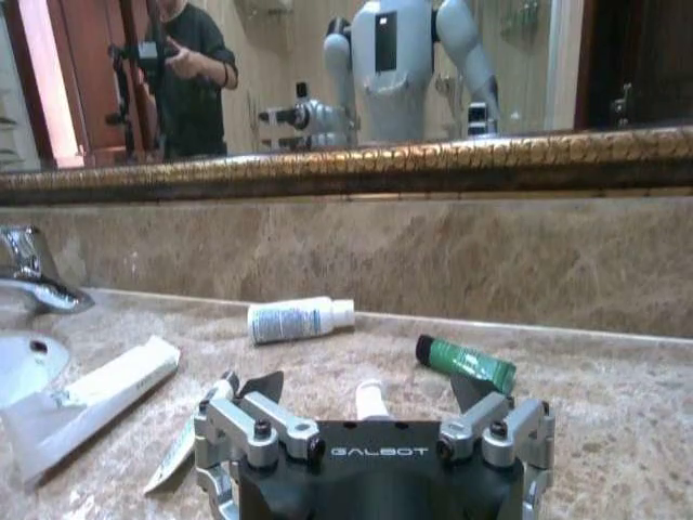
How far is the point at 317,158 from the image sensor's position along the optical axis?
0.475 metres

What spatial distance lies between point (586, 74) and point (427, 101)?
24.09 inches

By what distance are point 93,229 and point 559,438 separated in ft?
2.540

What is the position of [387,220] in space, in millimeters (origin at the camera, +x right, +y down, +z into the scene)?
(50, -48, 475)

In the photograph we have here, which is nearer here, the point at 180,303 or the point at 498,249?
the point at 498,249

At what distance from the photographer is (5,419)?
28.3 cm

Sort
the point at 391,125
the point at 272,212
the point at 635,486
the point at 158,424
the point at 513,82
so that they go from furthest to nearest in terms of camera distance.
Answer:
the point at 513,82 → the point at 391,125 → the point at 272,212 → the point at 158,424 → the point at 635,486

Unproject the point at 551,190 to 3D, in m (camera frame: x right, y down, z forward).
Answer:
(0.235, -0.068, 0.408)

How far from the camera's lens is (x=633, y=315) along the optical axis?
1.327ft

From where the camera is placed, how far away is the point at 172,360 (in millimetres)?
414

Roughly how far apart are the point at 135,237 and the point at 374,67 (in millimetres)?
875

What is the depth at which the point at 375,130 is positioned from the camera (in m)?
1.288

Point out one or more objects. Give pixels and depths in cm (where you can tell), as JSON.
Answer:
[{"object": "small colourful-ended tube", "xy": [371, 400]}, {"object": "tissue", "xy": [87, 402], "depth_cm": 33.2}]

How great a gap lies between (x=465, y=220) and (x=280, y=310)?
25.0 cm

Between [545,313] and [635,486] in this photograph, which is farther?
[545,313]

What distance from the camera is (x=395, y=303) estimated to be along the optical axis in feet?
1.628

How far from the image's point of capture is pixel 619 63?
1253mm

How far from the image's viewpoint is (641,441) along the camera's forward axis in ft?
0.945
